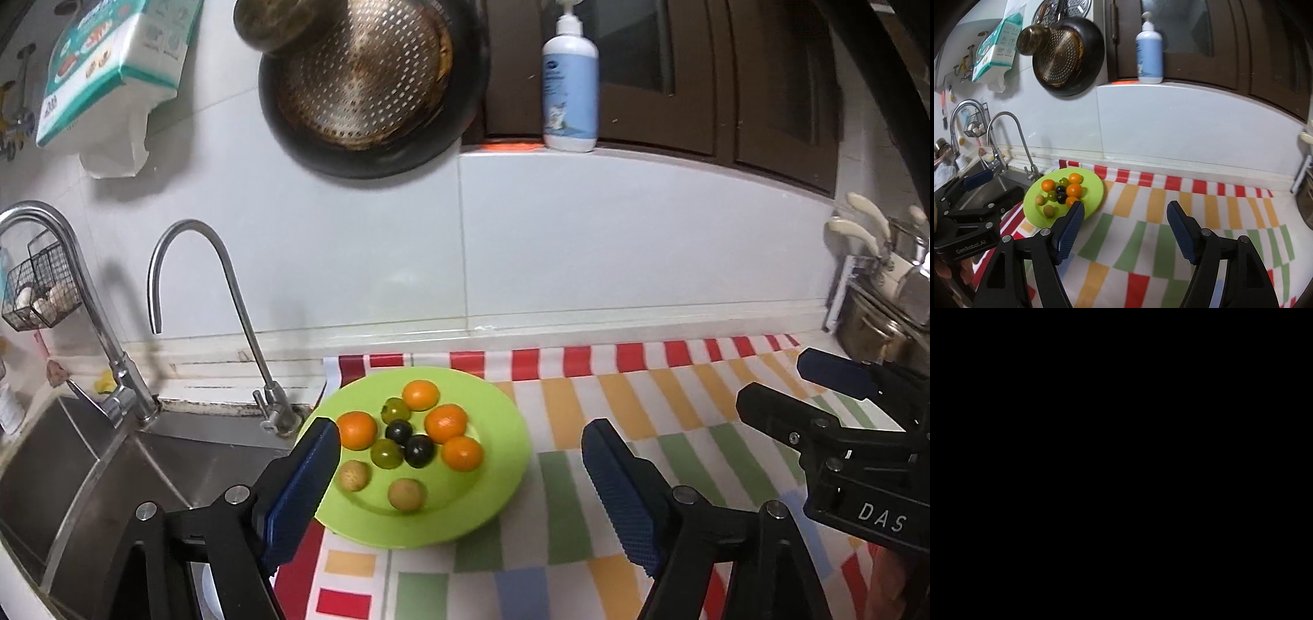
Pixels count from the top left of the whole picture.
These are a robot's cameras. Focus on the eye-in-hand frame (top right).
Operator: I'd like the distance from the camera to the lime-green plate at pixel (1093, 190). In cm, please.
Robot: ~36 cm
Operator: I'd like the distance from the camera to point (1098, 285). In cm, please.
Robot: ~17 cm
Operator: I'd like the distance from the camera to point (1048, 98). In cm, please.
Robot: ~36 cm
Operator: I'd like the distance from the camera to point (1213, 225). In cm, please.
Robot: ~26 cm
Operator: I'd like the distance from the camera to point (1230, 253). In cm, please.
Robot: ~6 cm
